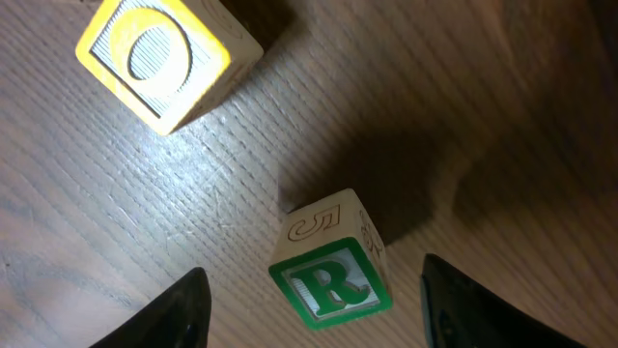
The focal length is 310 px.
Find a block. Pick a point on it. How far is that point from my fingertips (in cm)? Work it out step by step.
Where the fingertips would meet: pixel (305, 287), depth ≈ 9.5 cm
Block: pixel (326, 270), depth ≈ 9.2 cm
Forward = object depth − fingertip depth = 9.2 − 9.5 = -0.3 cm
Right of the fingertips ≈ 0.6 cm
Down from the fingertips ≈ -0.6 cm
Straight-line distance = √(forward² + right² + down²) = √((-0.3)² + 0.6² + (-0.6)²) = 0.9 cm
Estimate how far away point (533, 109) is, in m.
0.10
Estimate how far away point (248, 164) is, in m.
0.12
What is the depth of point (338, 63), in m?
0.10
